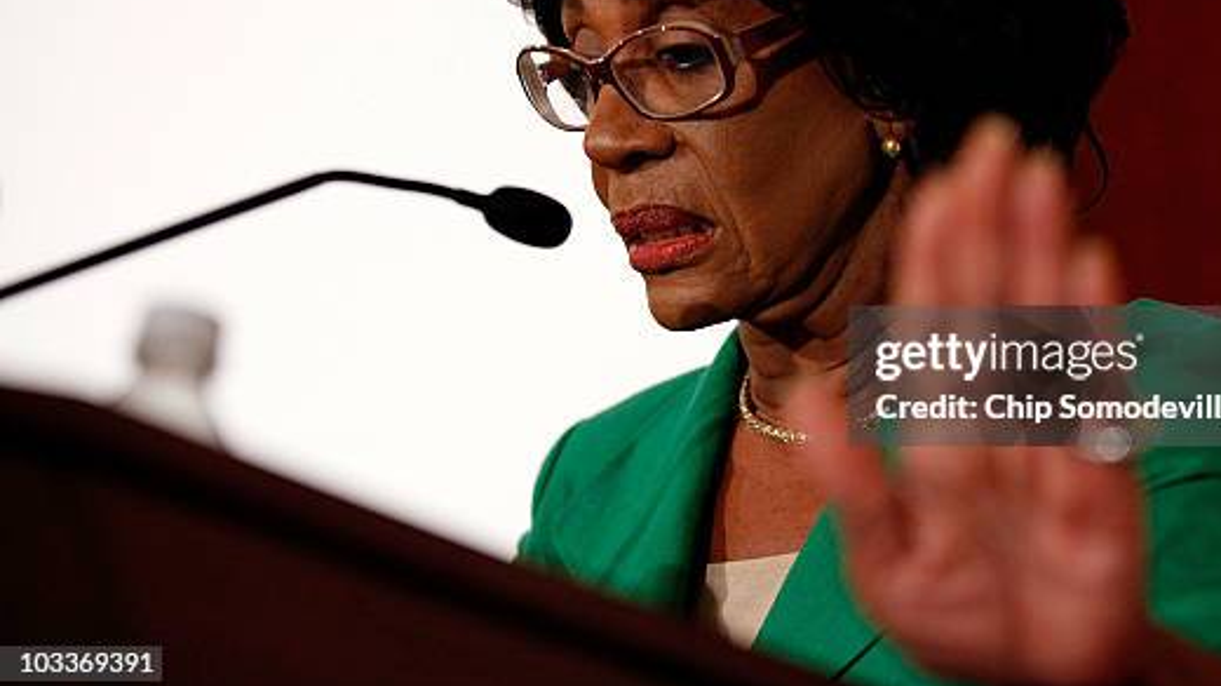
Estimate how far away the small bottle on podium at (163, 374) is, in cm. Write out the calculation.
Endpoints: (172, 304), (173, 431)
Real span ≈ 5.6 cm
Span in the image = √((173 − 172)² + (431 − 304)²) = 127 px
Focal length ≈ 6940 px
Distance = focal length × real span / span in the image = 6940 × 5.6 / 127 = 306.0 cm
